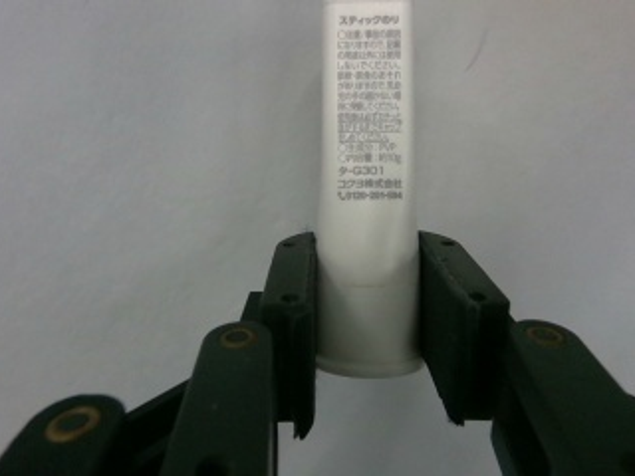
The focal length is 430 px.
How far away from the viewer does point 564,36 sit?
0.428 ft

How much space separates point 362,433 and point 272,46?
0.376ft

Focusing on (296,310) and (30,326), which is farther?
(30,326)

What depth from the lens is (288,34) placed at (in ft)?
0.409

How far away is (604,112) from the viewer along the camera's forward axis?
0.430ft

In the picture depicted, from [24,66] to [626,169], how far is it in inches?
7.04

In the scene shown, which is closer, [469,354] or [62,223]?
[469,354]

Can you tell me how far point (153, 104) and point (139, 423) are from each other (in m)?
0.090

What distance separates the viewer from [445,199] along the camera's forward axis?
0.127m

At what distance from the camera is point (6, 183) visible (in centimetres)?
11.8

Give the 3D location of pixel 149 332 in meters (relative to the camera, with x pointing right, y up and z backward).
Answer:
(-0.046, -0.026, -0.120)

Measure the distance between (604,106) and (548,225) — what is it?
0.137 ft

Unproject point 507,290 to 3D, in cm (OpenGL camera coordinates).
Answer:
(5.7, -1.6, -12.7)

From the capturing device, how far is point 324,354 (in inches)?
3.29

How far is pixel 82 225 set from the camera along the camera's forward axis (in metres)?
0.120

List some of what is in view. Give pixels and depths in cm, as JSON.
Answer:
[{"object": "white glue stick", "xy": [366, 187], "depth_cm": 7.8}]

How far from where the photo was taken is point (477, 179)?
0.419 feet

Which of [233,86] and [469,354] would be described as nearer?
[469,354]
